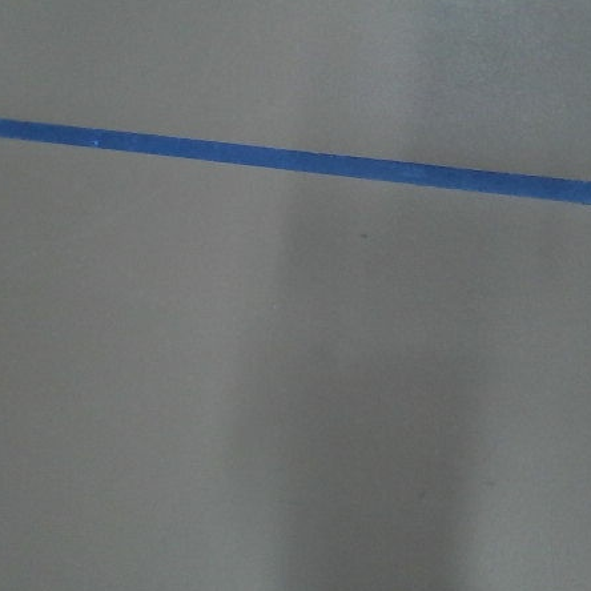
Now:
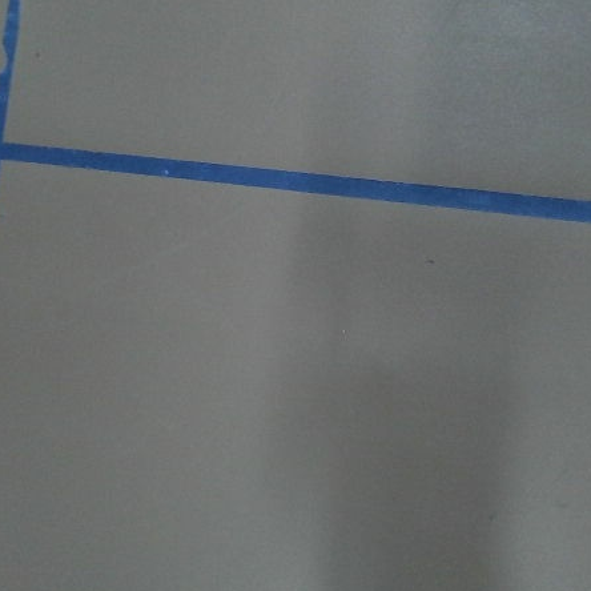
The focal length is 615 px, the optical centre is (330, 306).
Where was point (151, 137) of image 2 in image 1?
[79, 106]
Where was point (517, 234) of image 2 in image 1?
[450, 209]
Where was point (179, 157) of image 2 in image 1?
[108, 127]
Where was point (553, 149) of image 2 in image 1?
[487, 122]
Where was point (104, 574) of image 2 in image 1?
[34, 556]
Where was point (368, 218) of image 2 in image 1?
[301, 192]
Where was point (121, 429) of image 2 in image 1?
[50, 408]
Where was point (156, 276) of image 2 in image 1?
[85, 250]
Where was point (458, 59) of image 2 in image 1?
[393, 28]
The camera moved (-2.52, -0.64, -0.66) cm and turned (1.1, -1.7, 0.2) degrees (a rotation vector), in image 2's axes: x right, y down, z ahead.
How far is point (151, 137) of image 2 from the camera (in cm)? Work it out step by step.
In image 1: (79, 106)
Lens distortion: small
Corrected for the turn = (79, 106) rotated by (-1.1, 1.7, -0.2) degrees = (101, 122)
Parallax in x = 101 − 151 = -50 px
Pixels from centre = 101 − 330 = -229 px
Depth = (focal length × move right − pixels from centre × move ahead) / parallax = (615 × (-2.52) − (-229) × (-0.66)) / (-50) = (-1549.8 − 151.14) / (-50) = -1700.94 / (-50) = 34.0 cm
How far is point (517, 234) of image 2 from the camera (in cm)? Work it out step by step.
In image 1: (450, 209)
Lens distortion: small
Corrected for the turn = (450, 209) rotated by (-1.1, 1.7, -0.2) degrees = (468, 220)
Parallax in x = 468 − 517 = -49 px
Pixels from centre = 468 − 330 = 138 px
Depth = (focal length × move right − pixels from centre × move ahead) / parallax = (615 × (-2.52) − 138 × (-0.66)) / (-49) = (-1549.8 − (-91.08)) / (-49) = -1458.72 / (-49) = 29.8 cm
